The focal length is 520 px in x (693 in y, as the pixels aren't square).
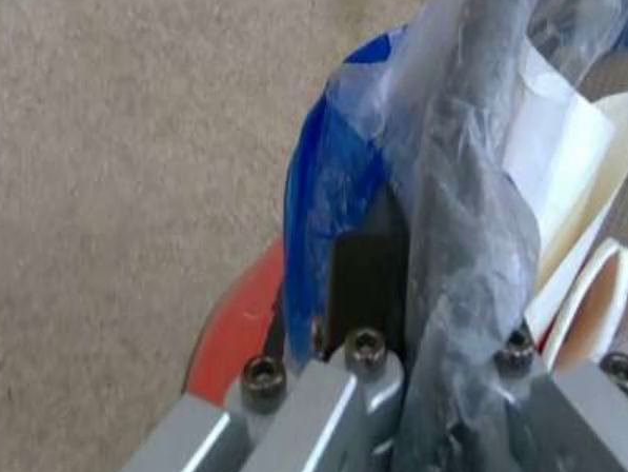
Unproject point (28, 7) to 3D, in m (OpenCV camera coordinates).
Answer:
(-0.254, -0.154, 0.480)

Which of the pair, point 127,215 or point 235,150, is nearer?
point 127,215

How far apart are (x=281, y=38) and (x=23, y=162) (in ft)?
0.906

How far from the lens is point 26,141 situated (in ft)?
1.444

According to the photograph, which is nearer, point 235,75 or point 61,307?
point 61,307

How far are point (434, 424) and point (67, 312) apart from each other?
0.382 m

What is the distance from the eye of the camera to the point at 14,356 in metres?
0.388

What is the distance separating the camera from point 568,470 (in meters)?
0.077

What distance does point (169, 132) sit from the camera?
49.4 centimetres

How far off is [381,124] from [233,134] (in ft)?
1.321

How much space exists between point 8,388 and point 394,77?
359 mm

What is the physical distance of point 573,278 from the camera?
0.174m

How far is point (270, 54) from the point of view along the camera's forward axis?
1.867 feet

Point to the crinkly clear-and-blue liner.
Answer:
[330,160]

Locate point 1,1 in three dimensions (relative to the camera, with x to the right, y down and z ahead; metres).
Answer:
(-0.273, -0.155, 0.471)

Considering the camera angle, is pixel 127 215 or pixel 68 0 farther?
pixel 68 0

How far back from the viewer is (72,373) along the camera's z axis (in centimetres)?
39.9

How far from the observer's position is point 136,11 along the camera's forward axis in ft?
1.709
